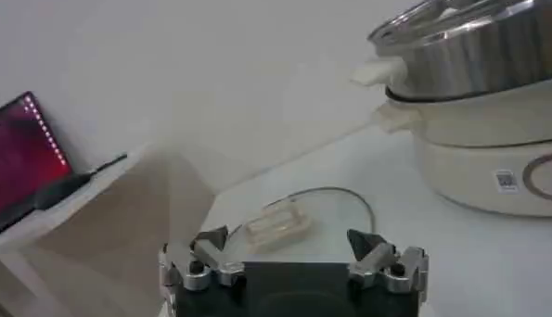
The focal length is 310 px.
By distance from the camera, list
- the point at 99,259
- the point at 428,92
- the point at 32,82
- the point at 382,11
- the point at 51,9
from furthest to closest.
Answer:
the point at 99,259 → the point at 32,82 → the point at 51,9 → the point at 382,11 → the point at 428,92

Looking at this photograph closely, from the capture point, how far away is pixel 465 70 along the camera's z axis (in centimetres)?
25.4

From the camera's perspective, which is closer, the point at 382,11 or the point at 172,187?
the point at 382,11

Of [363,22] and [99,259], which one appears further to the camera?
[99,259]

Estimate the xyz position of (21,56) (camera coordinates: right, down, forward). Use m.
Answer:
(-0.656, -0.264, 0.787)

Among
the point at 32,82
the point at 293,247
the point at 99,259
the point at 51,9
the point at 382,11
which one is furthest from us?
the point at 99,259

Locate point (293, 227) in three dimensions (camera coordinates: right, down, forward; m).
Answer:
(0.025, 0.099, 0.436)

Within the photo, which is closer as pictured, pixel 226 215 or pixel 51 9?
pixel 226 215

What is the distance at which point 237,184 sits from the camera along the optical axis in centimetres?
80.9

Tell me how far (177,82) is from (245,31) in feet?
0.681

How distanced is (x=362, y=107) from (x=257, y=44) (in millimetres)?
279

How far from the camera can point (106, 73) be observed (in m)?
0.769

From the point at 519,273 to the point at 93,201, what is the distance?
0.984 metres

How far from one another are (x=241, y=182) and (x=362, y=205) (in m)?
0.413

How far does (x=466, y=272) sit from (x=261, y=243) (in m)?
0.257

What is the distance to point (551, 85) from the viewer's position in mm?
223

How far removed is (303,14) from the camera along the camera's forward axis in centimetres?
65.9

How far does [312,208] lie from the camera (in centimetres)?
52.2

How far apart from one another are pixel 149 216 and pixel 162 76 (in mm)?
405

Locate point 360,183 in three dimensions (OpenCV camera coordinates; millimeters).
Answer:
(143, 42, 519)

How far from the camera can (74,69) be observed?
77.8 cm

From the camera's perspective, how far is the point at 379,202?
1.459 ft

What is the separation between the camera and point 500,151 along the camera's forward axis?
0.272 m
